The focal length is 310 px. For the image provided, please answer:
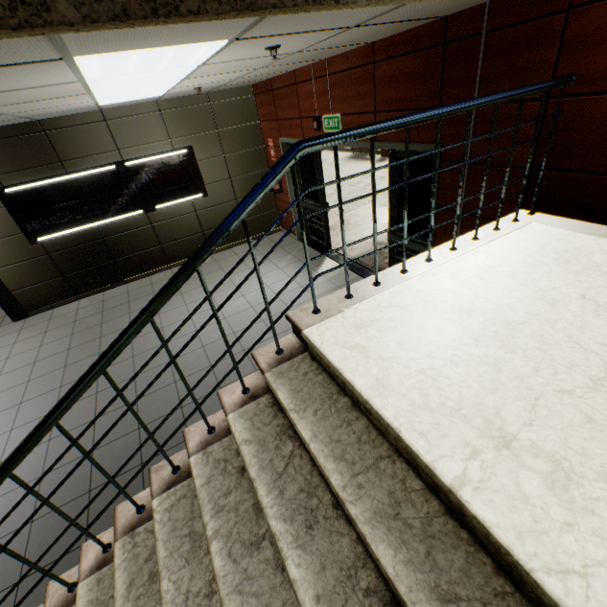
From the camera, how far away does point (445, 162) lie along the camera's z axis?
3264 mm

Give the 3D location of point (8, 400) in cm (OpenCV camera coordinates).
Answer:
(-422, 138, 440)

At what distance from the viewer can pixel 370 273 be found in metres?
5.71

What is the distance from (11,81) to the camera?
2.06 metres

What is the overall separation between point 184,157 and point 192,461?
6.45 meters

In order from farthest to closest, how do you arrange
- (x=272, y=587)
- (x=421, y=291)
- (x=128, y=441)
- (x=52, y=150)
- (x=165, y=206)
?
1. (x=165, y=206)
2. (x=52, y=150)
3. (x=128, y=441)
4. (x=421, y=291)
5. (x=272, y=587)

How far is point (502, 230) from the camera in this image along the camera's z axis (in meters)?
2.50

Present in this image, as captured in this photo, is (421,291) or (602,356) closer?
(602,356)

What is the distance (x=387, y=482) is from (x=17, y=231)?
760 centimetres

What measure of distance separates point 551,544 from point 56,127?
7810 millimetres

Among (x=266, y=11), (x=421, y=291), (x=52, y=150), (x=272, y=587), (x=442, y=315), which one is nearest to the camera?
(x=266, y=11)

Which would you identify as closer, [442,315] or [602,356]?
[602,356]

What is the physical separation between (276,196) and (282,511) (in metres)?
7.38

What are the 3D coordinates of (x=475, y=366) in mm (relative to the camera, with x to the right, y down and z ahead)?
(794, 292, 1419)

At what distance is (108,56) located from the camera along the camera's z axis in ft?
6.09

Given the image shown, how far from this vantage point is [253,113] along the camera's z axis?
6809 millimetres

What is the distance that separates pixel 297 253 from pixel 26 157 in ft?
17.1

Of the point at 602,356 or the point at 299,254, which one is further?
the point at 299,254

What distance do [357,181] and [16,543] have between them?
14.3 m

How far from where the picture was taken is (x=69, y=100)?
11.5 ft

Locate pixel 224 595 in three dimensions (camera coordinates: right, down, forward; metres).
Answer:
(-0.33, 1.23, 1.30)

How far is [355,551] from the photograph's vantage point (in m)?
1.21

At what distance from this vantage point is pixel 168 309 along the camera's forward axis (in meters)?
5.82
